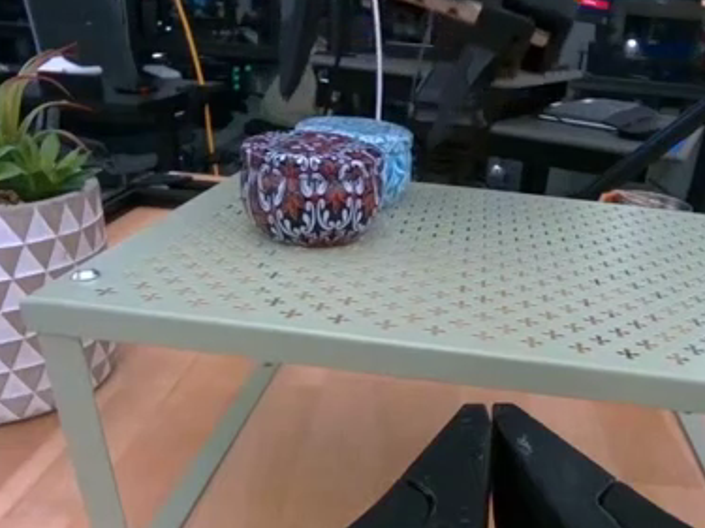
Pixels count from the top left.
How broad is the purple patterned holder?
about 0.057 m
